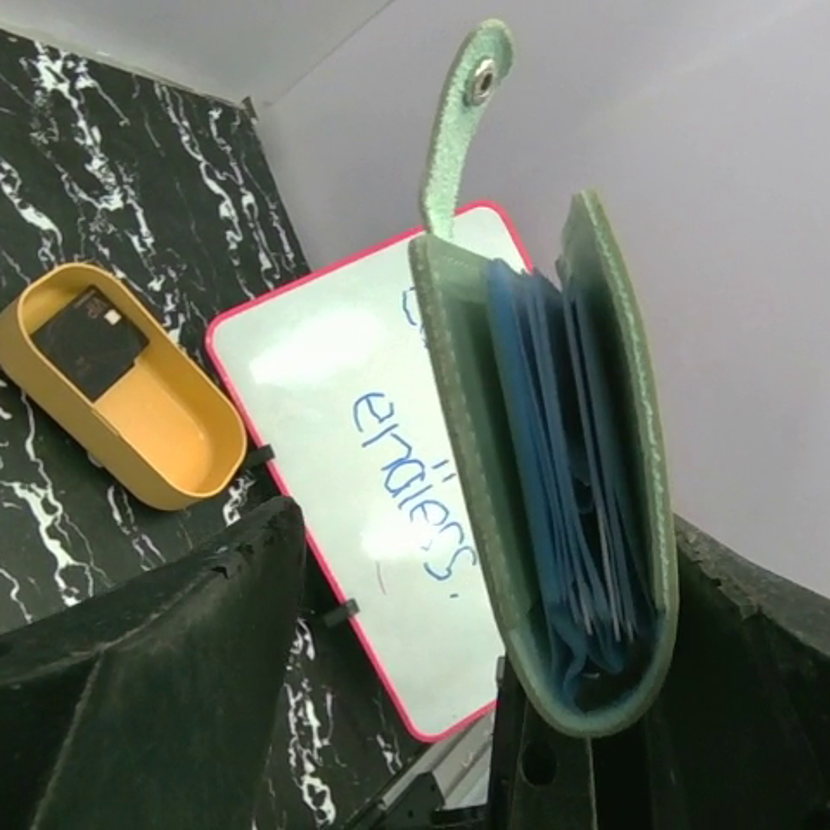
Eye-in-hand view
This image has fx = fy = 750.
Look at the card holder near x=543, y=469. Is the tan tray near x=173, y=422 closer to the camera than that, or farther? Answer: farther
So in this shot, is the card holder near x=543, y=469 right or left of the tan tray near x=173, y=422? Answer: right
